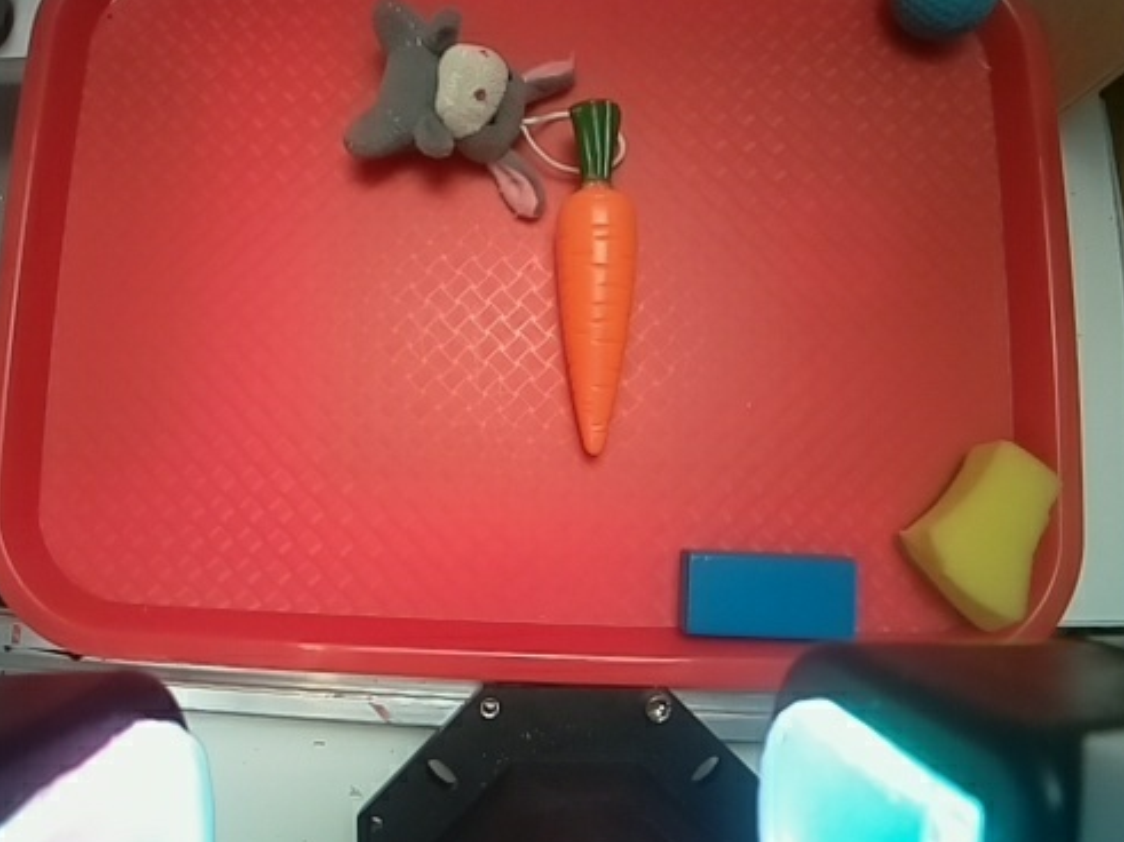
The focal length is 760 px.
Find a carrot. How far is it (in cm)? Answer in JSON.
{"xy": [598, 216], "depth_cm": 28.0}
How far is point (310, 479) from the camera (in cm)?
29.2
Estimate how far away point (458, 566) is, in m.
0.287
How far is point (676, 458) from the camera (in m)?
0.287
